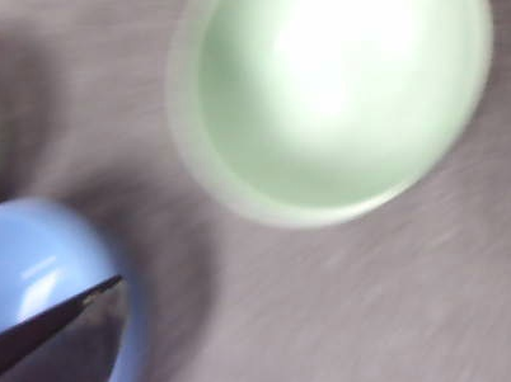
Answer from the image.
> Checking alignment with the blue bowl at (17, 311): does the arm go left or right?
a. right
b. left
b.
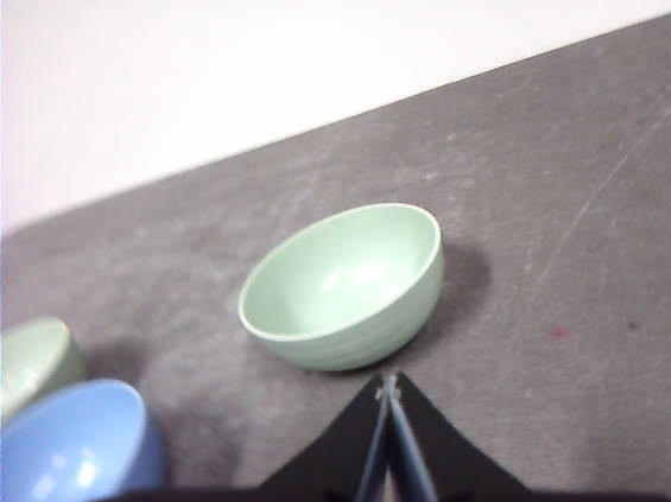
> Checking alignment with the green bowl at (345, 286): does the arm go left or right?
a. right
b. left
b.
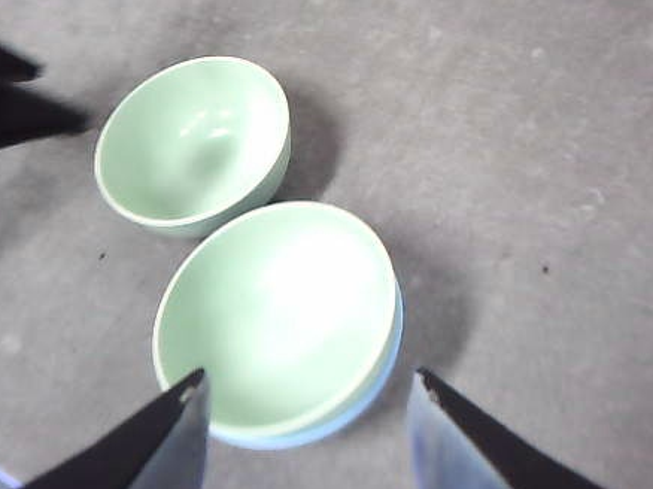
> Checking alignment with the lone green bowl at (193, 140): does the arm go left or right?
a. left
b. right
a.
